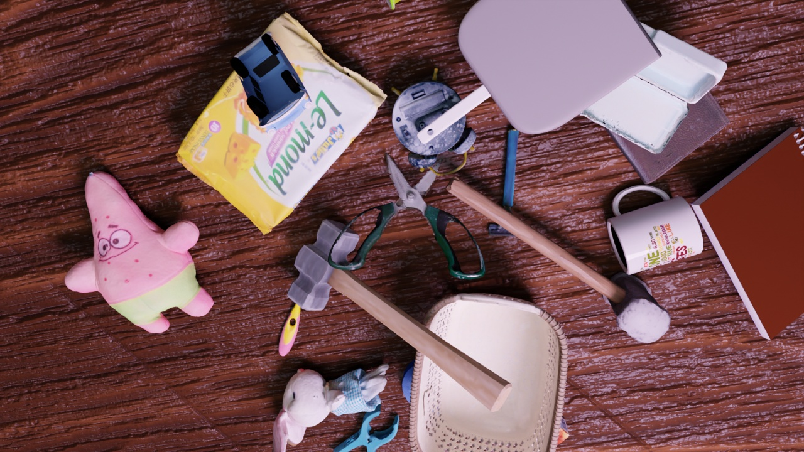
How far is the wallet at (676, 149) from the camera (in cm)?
70.1
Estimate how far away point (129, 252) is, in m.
0.728
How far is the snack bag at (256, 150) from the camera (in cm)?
71.6
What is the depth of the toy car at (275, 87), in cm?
60.3
